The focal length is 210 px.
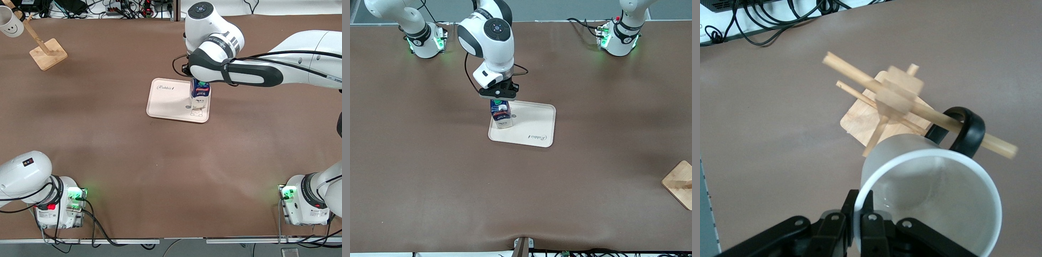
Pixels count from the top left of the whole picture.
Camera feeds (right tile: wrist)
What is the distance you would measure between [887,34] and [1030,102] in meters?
0.36

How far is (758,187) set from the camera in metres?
0.49

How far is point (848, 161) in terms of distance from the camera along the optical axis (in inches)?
19.01

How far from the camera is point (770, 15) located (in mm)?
495

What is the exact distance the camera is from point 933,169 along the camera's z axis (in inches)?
8.11

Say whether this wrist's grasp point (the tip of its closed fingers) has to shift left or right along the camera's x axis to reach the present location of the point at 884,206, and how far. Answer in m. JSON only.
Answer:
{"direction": "right", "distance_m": 0.022}

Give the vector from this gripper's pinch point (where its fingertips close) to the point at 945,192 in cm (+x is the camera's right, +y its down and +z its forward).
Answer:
(7.9, -0.4, 3.1)

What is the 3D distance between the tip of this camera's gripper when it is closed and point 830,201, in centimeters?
34.8

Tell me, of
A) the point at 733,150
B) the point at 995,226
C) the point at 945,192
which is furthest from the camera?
the point at 733,150

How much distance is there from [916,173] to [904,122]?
0.756ft

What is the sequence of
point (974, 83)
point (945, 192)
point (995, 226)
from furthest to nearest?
point (974, 83) > point (945, 192) > point (995, 226)

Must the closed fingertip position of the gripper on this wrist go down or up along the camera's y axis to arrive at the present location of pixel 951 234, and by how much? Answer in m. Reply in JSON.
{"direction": "down", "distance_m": 0.023}

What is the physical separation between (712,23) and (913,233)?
0.66 metres

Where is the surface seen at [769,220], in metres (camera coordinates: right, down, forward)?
(-0.246, 0.215, 0.492)

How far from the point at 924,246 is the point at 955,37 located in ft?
1.61

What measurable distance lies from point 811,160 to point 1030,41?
0.57 meters

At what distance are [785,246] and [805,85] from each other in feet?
1.44

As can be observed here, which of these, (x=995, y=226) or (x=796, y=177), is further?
(x=796, y=177)

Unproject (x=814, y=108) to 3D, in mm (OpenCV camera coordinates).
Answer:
(-137, -51, 489)

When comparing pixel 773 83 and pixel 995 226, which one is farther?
pixel 773 83

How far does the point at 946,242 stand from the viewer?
95 millimetres

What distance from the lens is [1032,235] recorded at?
1.508ft

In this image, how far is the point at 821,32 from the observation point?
1.608 feet

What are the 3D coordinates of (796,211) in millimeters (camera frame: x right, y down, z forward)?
(-180, 190, 488)

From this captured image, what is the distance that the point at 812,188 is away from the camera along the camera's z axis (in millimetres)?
487

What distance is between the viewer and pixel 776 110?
1.619 ft

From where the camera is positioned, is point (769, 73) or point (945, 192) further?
point (769, 73)
